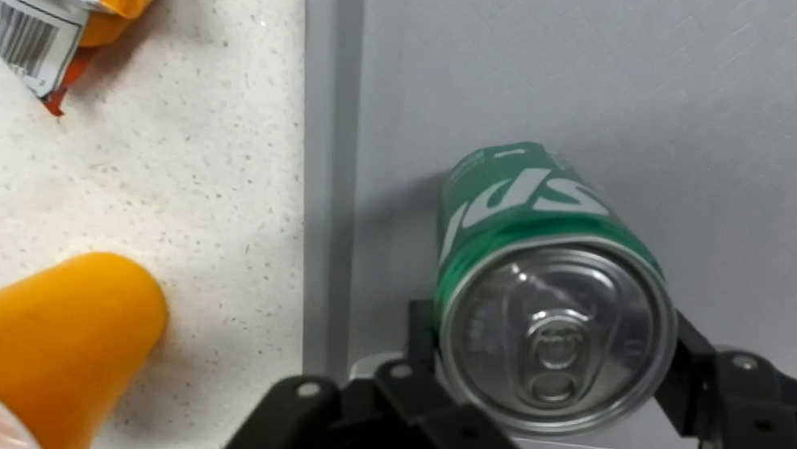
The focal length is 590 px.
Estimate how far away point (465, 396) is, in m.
0.140
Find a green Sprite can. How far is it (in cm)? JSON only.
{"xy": [554, 312], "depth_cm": 13.0}
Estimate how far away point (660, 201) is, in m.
0.261
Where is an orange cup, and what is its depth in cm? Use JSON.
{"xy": [23, 364], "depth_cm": 19.7}
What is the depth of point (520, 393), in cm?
13.8
